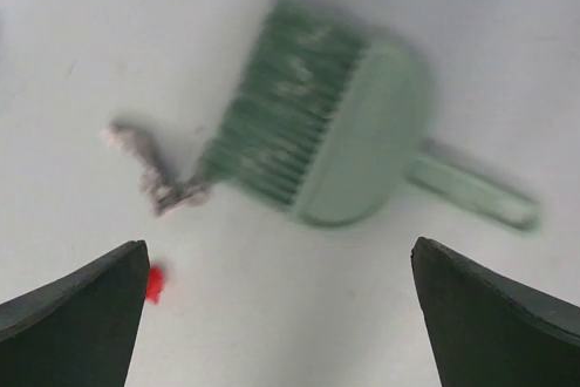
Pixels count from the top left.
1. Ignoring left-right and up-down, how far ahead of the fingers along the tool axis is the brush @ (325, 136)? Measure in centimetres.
12 centimetres.
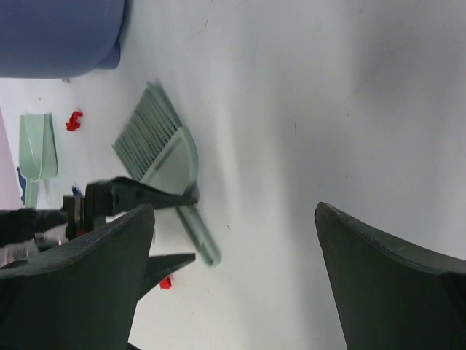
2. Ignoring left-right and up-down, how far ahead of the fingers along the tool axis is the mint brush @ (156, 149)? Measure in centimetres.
15 centimetres.
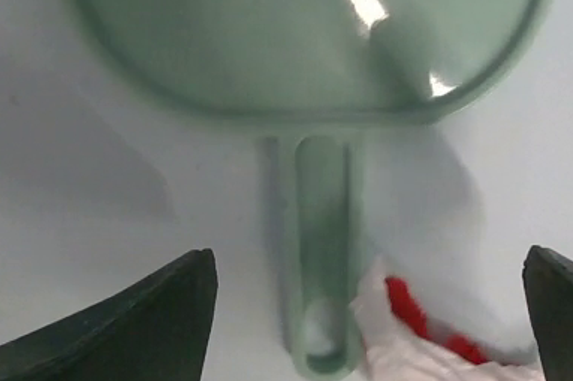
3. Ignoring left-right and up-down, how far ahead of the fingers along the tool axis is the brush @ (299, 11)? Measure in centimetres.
5 centimetres.
